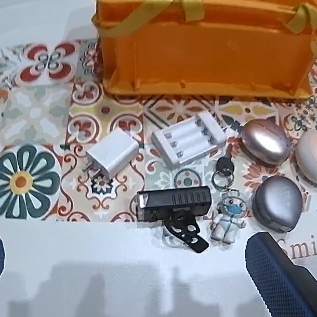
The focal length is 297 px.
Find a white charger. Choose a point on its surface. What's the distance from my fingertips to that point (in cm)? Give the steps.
Where the fingertips would meet: at (124, 228), depth ≈ 13.1 cm
White charger: at (110, 157), depth ≈ 30.7 cm
Ahead = object depth − fingertip depth = 30.7 − 13.1 = 17.6 cm
Right of the fingertips ≈ -1.4 cm
Down from the fingertips ≈ -2.8 cm
Distance = √(ahead² + right² + down²) = √(17.6² + (-1.4)² + (-2.8)²) = 17.9 cm
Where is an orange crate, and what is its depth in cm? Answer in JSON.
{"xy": [205, 55], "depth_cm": 32.0}
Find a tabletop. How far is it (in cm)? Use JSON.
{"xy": [80, 306], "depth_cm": 25.2}
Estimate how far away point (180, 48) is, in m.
0.31
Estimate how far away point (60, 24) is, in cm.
47.8
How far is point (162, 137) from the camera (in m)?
0.33
